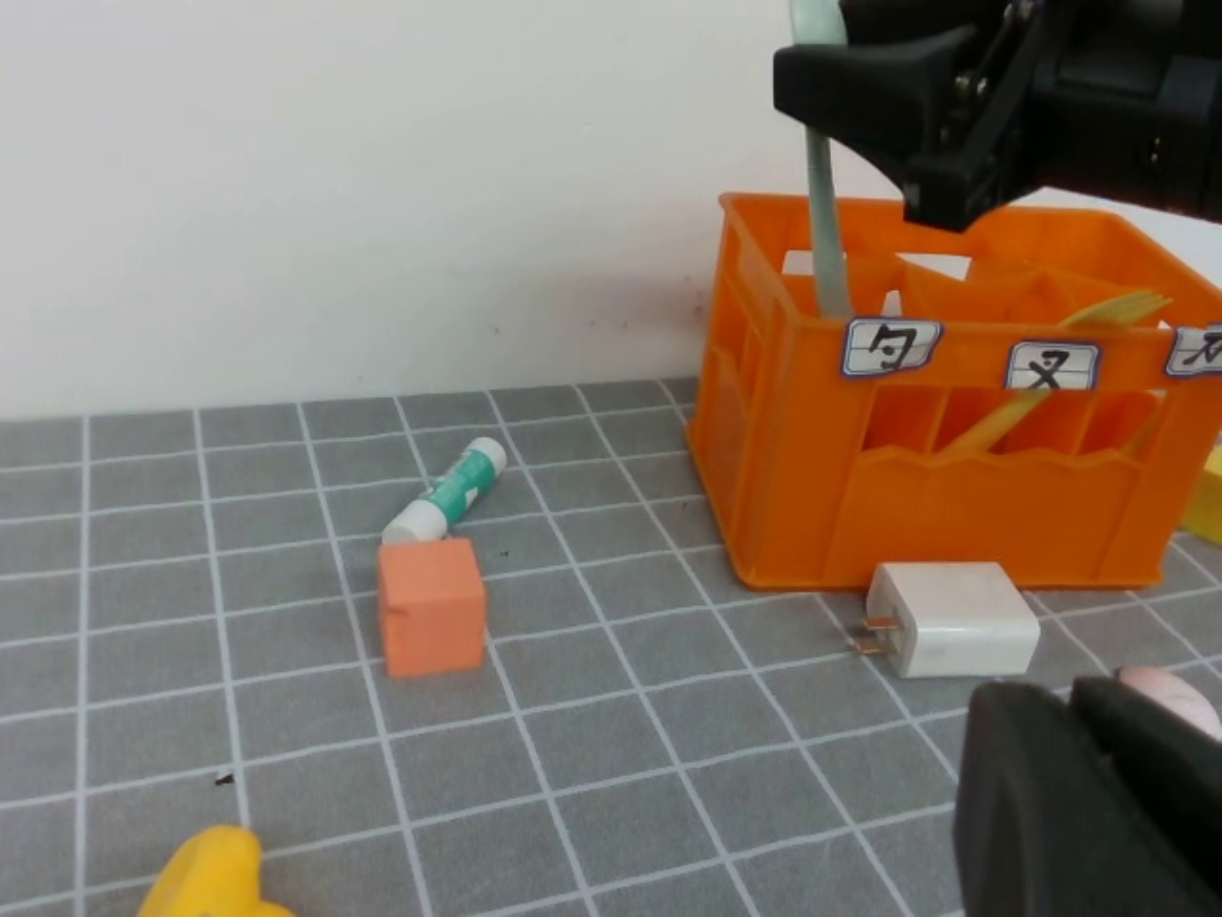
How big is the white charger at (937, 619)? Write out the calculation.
Actual size ≈ 6.6 cm
Endpoints: (865, 621), (1035, 618)
Apparent size = √((1035 − 865)² + (621 − 618)²) = 170 px
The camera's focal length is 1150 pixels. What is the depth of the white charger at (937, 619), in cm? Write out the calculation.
Distance = focal length × actual size / apparent size = 1150 × 6.6 / 170 = 44.6 cm
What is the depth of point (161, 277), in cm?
57.1
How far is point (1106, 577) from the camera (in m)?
0.53
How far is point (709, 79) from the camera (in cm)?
59.2
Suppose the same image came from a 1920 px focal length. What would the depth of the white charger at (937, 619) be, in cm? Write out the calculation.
Distance = focal length × actual size / apparent size = 1920 × 6.6 / 170 = 74.5 cm
